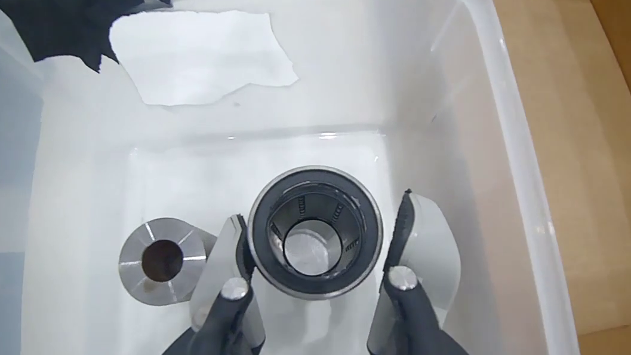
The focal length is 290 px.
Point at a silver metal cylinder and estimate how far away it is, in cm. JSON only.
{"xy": [163, 261], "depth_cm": 12.9}
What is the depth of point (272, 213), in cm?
10.8
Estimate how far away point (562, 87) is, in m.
0.21
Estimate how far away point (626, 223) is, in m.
0.19
